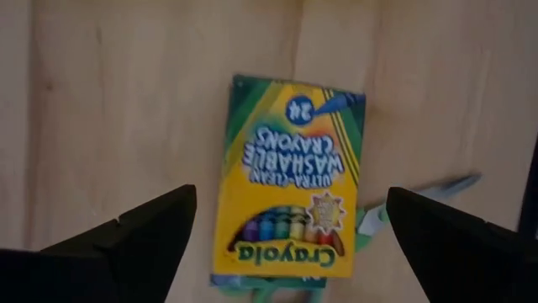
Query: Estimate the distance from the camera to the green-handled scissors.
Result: 0.202 m.
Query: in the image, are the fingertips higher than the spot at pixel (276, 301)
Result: Yes.
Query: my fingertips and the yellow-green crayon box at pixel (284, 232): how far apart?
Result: 0.047 m.
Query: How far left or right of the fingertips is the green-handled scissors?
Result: Right 0.065 m.
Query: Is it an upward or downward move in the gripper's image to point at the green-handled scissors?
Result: Down.
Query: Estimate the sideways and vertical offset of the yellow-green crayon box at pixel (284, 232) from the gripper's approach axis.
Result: Left 0.003 m, down 0.037 m.
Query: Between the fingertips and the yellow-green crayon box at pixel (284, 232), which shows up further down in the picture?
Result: The yellow-green crayon box at pixel (284, 232).
